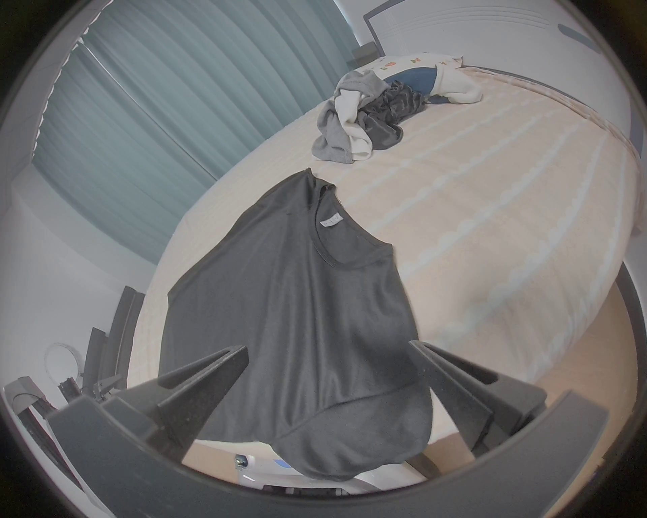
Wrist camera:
depth at pixel (x=358, y=291) - 18.3 cm.
depth at pixel (x=184, y=133) - 100.5 cm.
depth at pixel (x=316, y=267) - 21.5 cm.
depth at pixel (x=381, y=137) - 29.0 cm.
depth at pixel (x=184, y=162) - 116.8 cm.
depth at pixel (x=293, y=389) - 15.7 cm.
spatial distance pixel (x=380, y=230) to pixel (x=293, y=389) - 20.9 cm.
